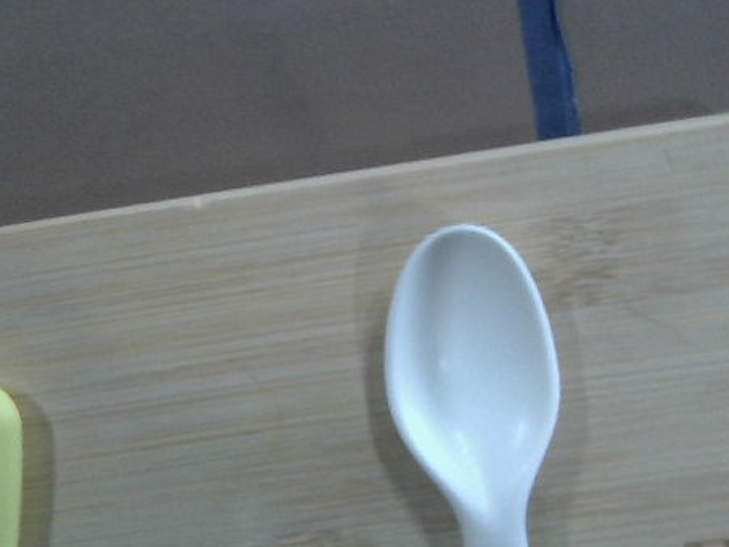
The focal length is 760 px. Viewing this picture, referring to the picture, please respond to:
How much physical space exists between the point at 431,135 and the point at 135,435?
91mm

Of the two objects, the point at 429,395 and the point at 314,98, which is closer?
the point at 429,395

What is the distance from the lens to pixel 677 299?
15.5 centimetres

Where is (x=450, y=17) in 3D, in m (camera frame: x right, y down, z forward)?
(0.019, -0.058, 0.169)

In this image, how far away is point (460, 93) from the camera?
0.558 feet

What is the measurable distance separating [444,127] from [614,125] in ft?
0.125

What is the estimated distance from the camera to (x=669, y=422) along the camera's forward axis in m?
0.156

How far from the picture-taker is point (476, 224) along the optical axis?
155 mm

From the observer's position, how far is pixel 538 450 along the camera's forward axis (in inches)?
5.80

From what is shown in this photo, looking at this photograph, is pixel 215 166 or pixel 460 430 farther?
pixel 215 166

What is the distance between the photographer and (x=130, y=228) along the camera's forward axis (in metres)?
0.155

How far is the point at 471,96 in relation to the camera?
170mm

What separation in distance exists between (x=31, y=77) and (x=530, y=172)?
0.114 meters

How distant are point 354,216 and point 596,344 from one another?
0.056 metres

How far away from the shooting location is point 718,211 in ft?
0.508

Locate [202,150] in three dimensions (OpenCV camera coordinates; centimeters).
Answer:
(-3.7, -2.8, 17.1)

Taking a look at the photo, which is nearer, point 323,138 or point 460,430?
point 460,430

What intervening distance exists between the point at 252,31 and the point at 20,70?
54 mm

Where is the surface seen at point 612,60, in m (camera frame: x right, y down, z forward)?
(0.055, -0.048, 0.170)

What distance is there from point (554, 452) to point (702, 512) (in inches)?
1.27

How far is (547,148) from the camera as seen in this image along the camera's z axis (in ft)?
0.507
